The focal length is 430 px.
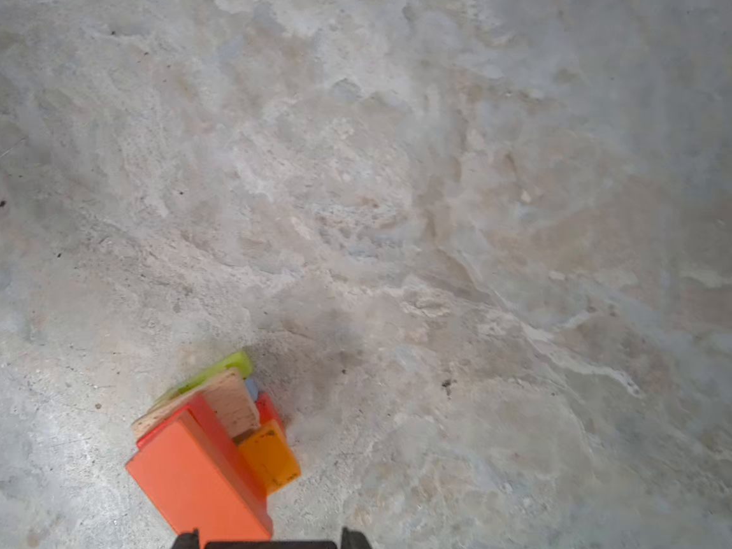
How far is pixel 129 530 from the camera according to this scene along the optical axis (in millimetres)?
250

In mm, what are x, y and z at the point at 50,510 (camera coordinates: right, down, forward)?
(-210, 148, 239)

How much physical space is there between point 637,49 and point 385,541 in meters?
0.36

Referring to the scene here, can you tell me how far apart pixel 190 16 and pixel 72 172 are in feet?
0.42

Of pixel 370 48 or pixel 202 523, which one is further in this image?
pixel 370 48

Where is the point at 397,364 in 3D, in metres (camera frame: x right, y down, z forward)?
(0.019, 0.059, 0.300)

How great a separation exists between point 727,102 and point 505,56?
154 millimetres

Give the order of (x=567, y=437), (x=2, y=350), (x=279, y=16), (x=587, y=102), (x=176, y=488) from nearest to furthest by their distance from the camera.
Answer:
(x=176, y=488) < (x=2, y=350) < (x=279, y=16) < (x=567, y=437) < (x=587, y=102)

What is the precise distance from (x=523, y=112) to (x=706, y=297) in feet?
0.56

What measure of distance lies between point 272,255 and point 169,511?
0.17 m

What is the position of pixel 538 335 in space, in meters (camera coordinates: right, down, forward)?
(0.113, 0.041, 0.323)

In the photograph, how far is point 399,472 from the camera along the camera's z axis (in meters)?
0.29

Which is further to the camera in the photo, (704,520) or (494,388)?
(704,520)

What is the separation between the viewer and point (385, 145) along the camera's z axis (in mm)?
310

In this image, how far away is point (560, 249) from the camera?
331 mm

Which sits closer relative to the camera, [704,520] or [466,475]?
[466,475]

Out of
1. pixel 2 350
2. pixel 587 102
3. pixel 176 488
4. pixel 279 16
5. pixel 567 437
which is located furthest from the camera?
pixel 587 102

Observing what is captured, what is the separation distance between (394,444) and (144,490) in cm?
18.1

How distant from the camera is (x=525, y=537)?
0.31 meters

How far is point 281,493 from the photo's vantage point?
27.5 cm

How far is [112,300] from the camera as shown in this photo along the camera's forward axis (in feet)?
0.85

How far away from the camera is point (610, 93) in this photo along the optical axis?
34.8 cm

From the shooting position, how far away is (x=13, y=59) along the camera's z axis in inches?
10.12
